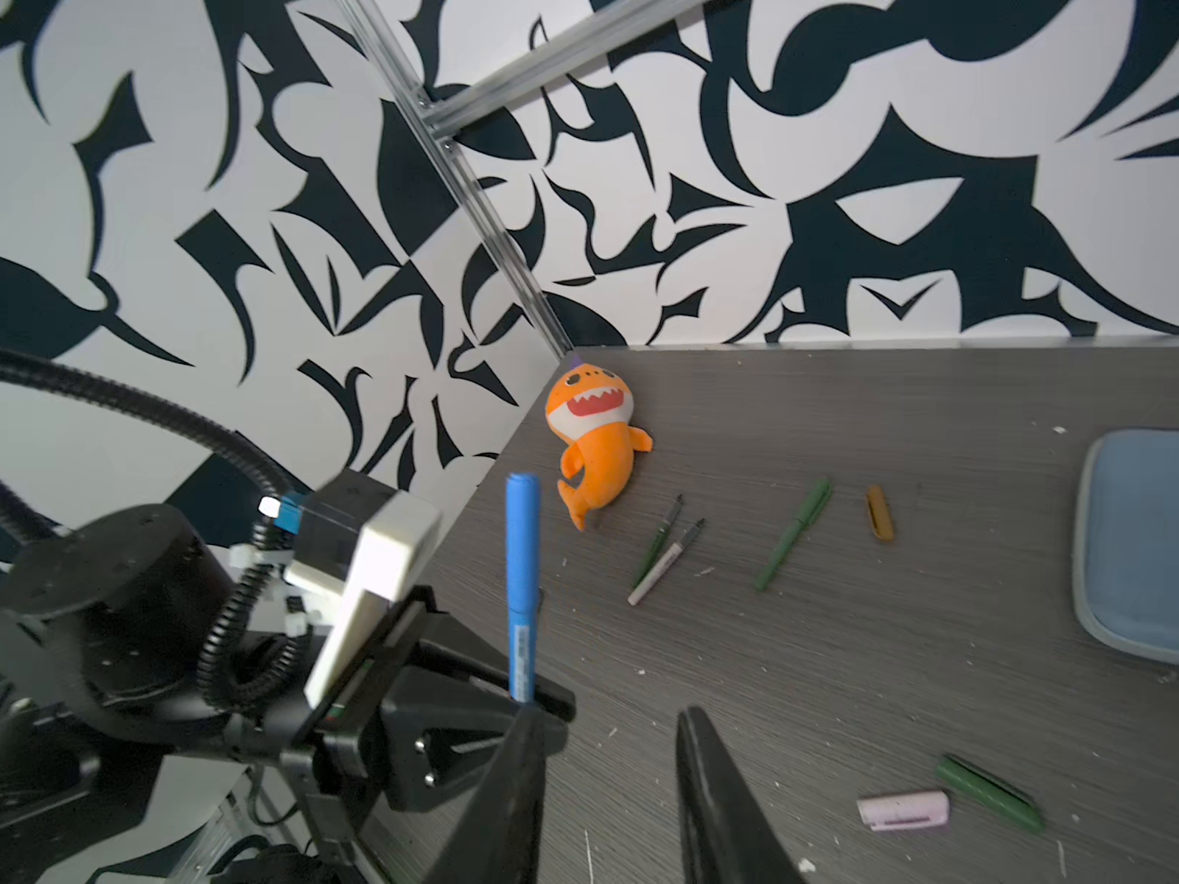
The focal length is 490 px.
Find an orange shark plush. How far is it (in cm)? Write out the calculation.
Pixel: (588, 403)
Edge pixels: (565, 374), (618, 494)
Apparent span = sqrt((618 - 565)^2 + (494 - 374)^2) = 131 px
Actual span ≈ 17.5 cm
Depth = focal length * actual span / apparent span = 490 * 17.5 / 131 = 65.5 cm
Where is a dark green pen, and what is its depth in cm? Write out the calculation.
Pixel: (819, 495)
Edge pixels: (758, 591), (829, 481)
Apparent span = sqrt((829 - 758)^2 + (591 - 481)^2) = 131 px
Actual span ≈ 13.5 cm
Depth = focal length * actual span / apparent span = 490 * 13.5 / 131 = 50.5 cm
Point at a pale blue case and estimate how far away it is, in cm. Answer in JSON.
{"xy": [1163, 591], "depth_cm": 33.3}
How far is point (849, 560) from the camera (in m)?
0.476
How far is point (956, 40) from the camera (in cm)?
42.1
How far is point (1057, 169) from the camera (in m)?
0.450
